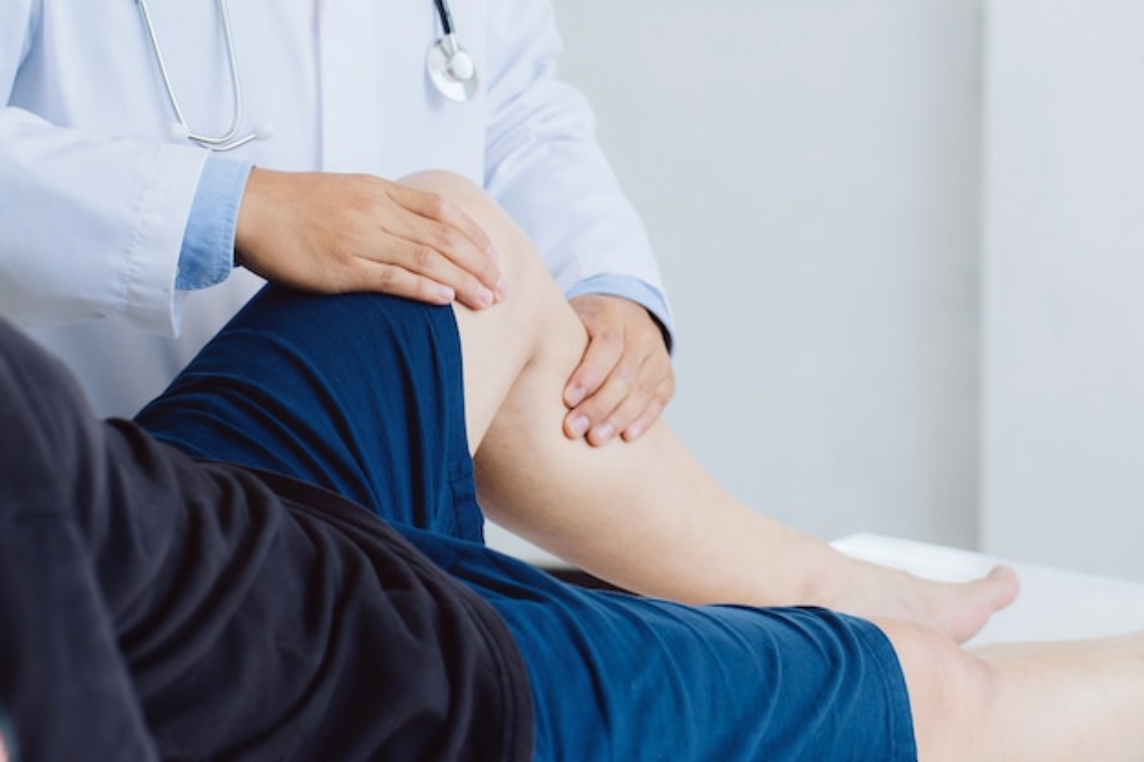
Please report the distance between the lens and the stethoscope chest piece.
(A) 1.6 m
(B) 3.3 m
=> A
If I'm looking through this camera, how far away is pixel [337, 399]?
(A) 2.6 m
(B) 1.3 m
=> B
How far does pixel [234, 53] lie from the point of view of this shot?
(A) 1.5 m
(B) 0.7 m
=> A
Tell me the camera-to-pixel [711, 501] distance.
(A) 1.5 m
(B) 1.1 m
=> A
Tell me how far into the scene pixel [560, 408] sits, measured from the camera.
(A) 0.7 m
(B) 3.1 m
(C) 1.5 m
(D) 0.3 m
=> C
